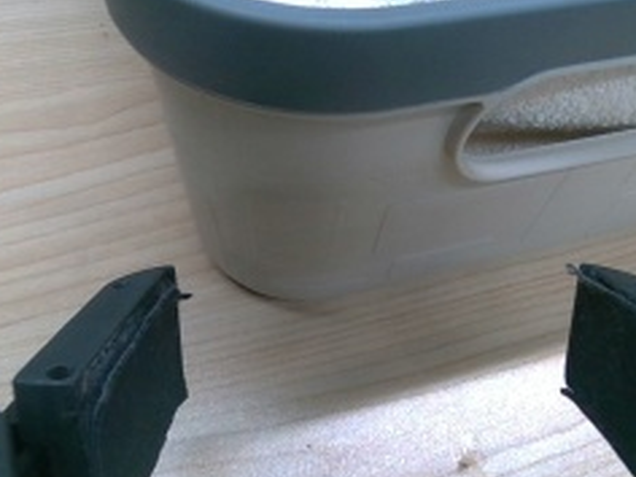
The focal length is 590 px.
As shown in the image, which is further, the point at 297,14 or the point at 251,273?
the point at 251,273

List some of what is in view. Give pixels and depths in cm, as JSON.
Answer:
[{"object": "basket", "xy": [324, 200], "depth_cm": 11.4}]

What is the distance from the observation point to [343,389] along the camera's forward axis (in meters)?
0.143

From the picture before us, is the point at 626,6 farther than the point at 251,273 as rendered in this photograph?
No

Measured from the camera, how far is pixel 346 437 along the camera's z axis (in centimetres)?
13.6

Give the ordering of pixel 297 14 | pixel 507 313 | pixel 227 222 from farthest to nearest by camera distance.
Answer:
pixel 507 313 > pixel 227 222 > pixel 297 14

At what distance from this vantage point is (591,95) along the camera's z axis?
0.112m

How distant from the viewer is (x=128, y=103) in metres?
0.197

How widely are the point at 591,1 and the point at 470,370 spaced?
0.302 feet

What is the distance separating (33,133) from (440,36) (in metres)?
0.149

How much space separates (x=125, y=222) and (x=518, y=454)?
4.79 inches

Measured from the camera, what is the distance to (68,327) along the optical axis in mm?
77

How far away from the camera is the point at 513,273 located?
6.58 inches

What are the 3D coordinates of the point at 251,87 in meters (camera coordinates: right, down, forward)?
(-0.009, -0.021, 0.085)

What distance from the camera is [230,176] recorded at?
113 millimetres

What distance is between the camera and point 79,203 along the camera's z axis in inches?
6.75

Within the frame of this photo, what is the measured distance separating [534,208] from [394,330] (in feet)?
0.152

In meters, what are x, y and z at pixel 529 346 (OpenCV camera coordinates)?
(0.056, 0.029, 0.153)
